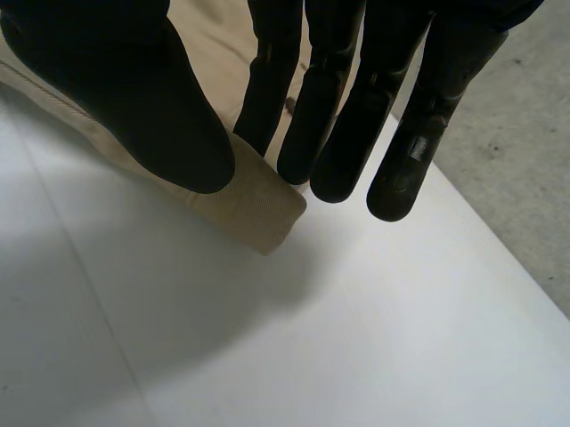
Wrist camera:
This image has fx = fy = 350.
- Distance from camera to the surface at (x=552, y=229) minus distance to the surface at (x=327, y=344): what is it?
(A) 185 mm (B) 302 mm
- B
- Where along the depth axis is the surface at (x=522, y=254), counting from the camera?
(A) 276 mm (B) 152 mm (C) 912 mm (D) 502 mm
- D
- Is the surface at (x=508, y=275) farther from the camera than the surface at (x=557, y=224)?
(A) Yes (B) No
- B
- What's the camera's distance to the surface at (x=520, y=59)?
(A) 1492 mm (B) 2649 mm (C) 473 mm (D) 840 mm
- C
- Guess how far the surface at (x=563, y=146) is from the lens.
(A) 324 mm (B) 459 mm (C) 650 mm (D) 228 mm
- B
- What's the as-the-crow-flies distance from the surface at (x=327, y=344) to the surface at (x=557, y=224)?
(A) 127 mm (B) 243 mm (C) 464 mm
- C
